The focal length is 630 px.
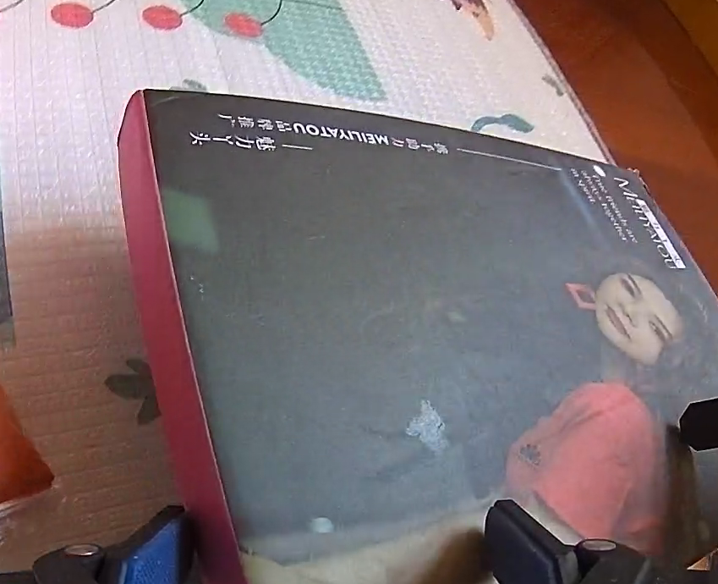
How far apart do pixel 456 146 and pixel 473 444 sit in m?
0.121

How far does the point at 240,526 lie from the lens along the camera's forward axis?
12.4cm

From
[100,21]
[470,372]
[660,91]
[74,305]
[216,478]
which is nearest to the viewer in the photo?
[216,478]

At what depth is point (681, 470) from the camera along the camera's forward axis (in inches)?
7.99

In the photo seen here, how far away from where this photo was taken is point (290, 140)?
0.194 m

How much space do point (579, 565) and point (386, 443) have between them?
2.51 inches

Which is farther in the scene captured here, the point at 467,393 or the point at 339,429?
the point at 467,393

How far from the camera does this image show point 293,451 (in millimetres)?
139

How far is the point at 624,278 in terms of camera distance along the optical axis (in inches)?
9.77

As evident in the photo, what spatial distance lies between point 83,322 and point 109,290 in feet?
0.060

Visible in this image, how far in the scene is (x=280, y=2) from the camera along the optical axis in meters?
0.388

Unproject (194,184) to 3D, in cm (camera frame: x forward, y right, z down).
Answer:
(16.9, -4.5, -3.0)

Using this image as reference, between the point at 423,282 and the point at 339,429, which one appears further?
the point at 423,282

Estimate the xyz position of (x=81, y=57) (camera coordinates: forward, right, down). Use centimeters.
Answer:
(28.5, -13.9, -12.2)

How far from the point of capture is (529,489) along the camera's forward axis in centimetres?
16.5

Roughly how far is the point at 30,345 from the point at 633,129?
0.607 m

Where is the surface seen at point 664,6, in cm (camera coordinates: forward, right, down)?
(108.9, 61.6, -59.5)

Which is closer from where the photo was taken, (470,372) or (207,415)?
(207,415)

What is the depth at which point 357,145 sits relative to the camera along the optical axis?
208 mm

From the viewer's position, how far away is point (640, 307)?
9.58 inches

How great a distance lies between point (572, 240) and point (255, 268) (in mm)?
138

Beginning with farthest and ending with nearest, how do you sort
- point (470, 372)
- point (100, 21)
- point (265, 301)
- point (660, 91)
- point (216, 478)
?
point (660, 91), point (100, 21), point (470, 372), point (265, 301), point (216, 478)

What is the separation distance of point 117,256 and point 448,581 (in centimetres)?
18.2
